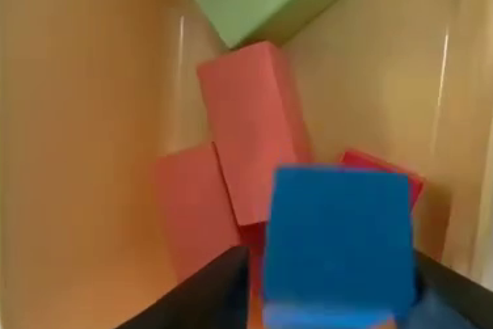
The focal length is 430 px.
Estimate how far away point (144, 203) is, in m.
0.173
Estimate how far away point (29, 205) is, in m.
0.128
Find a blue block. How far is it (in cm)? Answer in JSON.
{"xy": [338, 254], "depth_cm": 8.2}
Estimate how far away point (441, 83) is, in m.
0.159
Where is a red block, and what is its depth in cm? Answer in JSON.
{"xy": [198, 220], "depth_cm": 15.7}
